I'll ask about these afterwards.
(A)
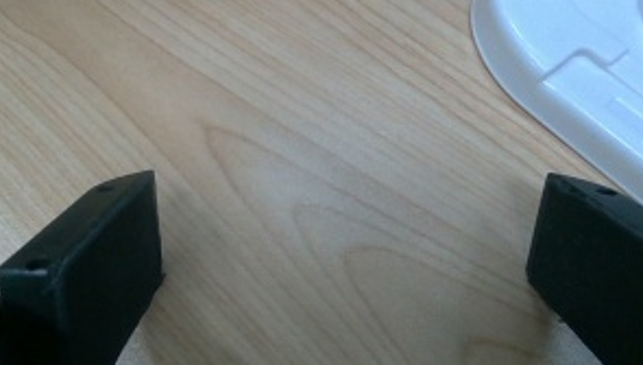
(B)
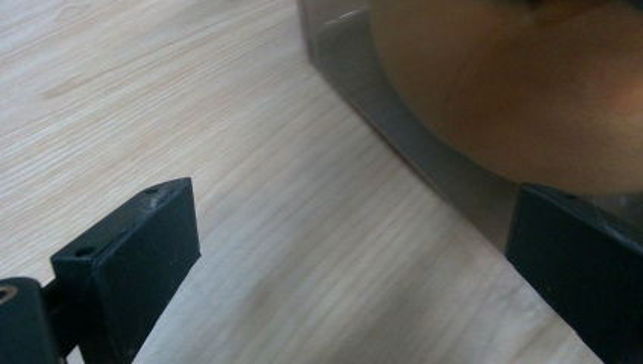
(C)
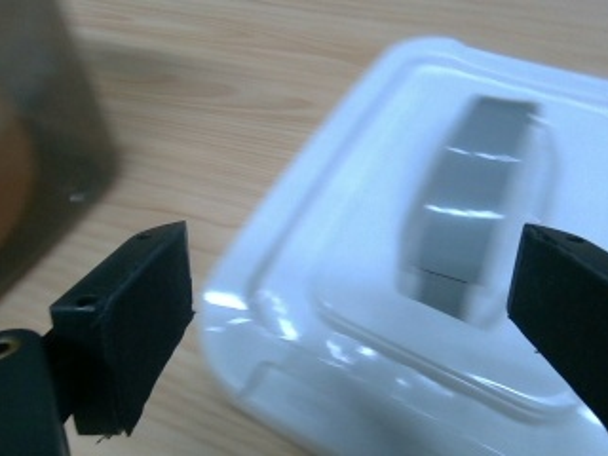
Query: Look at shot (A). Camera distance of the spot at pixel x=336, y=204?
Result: 4.3 in
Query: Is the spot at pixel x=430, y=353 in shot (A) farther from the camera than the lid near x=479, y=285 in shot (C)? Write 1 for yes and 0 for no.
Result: 0
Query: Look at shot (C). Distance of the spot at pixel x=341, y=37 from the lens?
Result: 11.2 in
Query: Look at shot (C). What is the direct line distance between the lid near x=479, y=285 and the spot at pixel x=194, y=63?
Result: 8.6 in
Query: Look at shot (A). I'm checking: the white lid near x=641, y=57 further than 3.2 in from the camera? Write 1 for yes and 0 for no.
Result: 1
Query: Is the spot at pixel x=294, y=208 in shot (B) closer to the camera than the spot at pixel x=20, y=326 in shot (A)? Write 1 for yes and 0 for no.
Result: 0
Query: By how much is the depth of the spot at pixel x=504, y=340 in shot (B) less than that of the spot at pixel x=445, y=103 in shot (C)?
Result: 4.7 in
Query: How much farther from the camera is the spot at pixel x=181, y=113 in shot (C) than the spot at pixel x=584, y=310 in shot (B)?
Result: 6.7 in
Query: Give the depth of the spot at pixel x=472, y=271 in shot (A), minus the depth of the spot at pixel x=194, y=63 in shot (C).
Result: -6.6 in
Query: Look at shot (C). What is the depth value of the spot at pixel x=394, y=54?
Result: 10.2 in
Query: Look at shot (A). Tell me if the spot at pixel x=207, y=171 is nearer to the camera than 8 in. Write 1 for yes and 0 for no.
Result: 1
